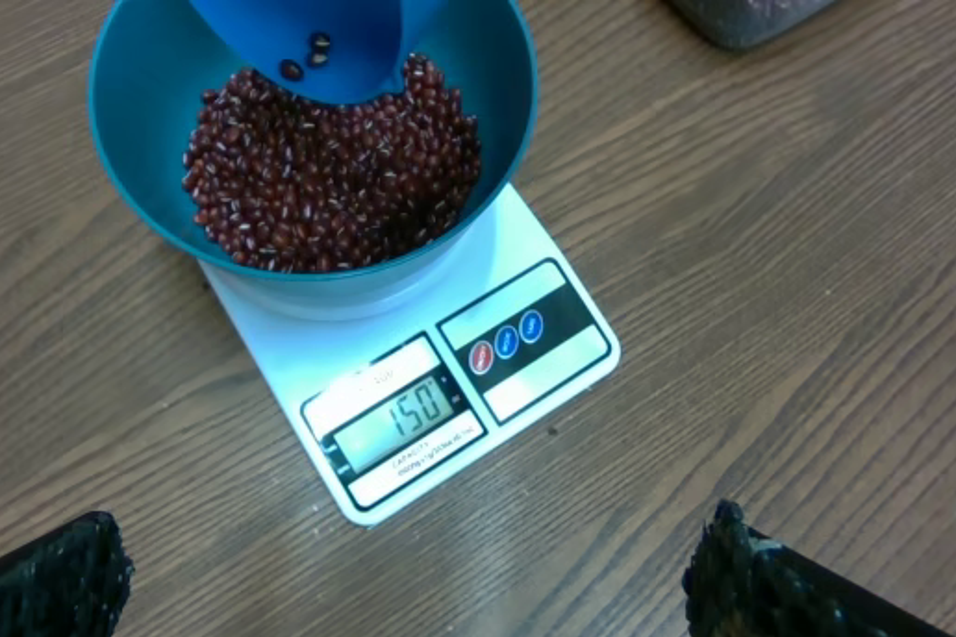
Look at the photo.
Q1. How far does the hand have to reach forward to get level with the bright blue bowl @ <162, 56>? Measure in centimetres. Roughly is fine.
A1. About 21 centimetres along the axis.

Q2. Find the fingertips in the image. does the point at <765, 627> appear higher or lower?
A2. In the image, the point at <765, 627> appears lower than the fingertips.

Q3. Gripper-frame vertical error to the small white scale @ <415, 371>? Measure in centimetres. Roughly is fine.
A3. Go 7 centimetres down.

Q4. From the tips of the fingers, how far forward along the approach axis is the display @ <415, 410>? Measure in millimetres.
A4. 162 millimetres.

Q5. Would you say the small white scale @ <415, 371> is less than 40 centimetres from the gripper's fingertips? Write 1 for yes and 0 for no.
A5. 1

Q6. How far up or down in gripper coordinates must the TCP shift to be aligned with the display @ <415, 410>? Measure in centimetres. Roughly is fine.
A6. Shift 8 centimetres down.

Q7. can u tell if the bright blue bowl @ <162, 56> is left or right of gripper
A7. Should be left.

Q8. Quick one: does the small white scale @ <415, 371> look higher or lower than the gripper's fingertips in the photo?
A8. In the photo, the small white scale @ <415, 371> appears higher than the gripper's fingertips.

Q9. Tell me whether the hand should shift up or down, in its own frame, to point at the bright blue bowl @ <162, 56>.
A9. The gripper should go up.

